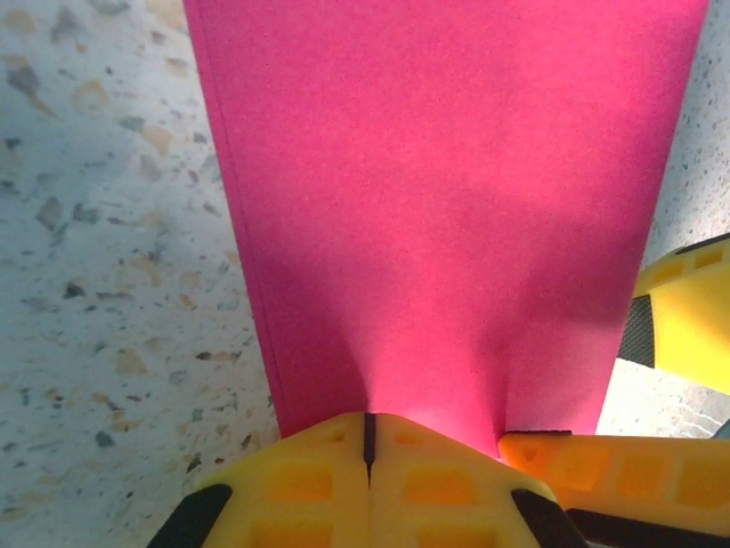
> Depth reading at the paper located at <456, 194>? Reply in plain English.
Its depth is about 8.6 centimetres.
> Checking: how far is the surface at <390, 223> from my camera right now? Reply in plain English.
8.0 centimetres or so.
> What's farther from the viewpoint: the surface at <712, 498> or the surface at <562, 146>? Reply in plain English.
the surface at <562, 146>
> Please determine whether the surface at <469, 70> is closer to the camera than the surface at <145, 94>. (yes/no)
No.
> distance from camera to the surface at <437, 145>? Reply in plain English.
I'd say 8.0 centimetres.
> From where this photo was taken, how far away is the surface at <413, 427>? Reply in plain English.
About 8.1 centimetres from the camera.
